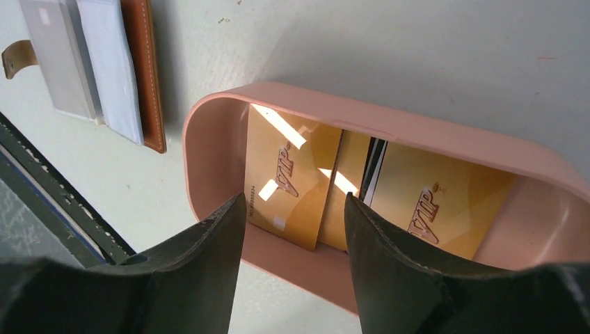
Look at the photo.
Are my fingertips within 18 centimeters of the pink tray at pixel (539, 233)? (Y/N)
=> Y
